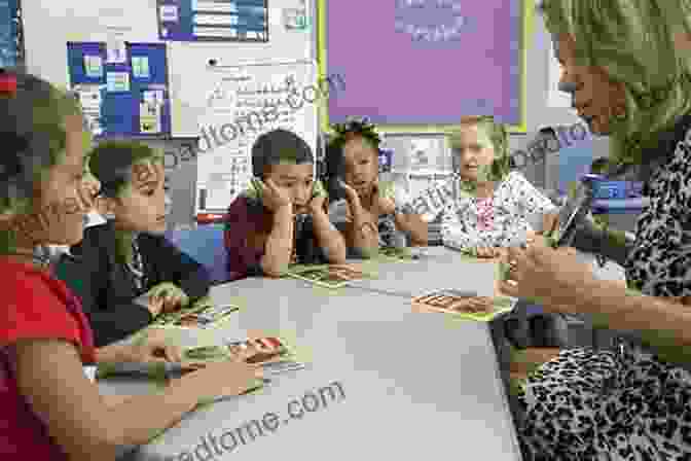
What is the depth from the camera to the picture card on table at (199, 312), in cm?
133.8
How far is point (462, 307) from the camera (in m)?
1.41
